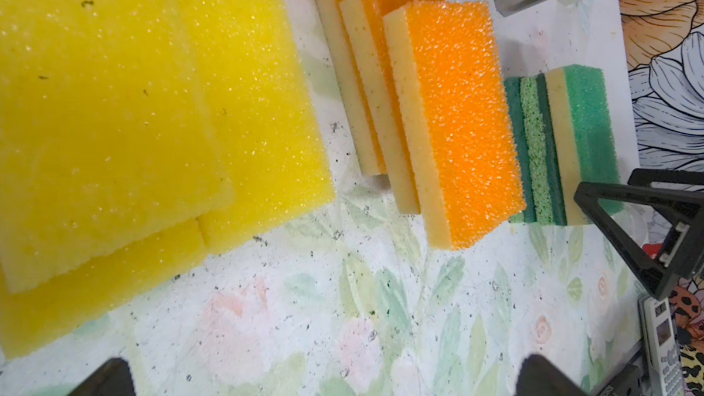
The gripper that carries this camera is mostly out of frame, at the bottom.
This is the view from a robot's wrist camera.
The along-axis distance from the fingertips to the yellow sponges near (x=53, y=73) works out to 5cm.
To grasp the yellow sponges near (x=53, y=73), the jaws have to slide left.
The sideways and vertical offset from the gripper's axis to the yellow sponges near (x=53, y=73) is 8cm to the left and 6cm up.
